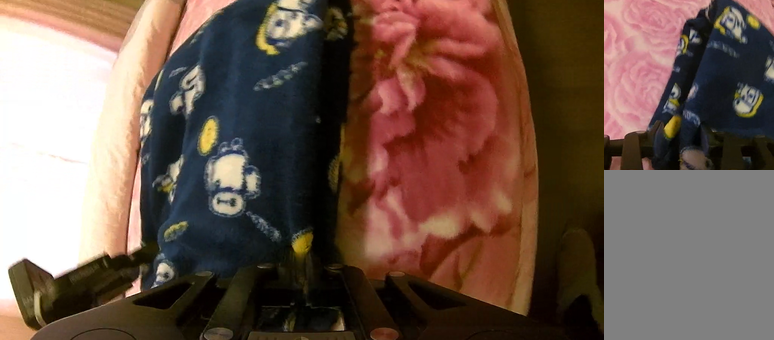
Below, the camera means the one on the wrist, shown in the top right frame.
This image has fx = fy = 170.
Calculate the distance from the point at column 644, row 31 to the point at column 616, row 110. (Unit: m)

~0.133 m

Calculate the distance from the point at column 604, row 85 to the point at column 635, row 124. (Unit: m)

~0.063 m

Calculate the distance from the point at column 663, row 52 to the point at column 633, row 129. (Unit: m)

~0.125 m

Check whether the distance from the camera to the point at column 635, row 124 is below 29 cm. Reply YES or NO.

YES

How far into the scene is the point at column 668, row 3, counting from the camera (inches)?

~12.3 in

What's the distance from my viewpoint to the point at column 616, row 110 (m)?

~0.200 m

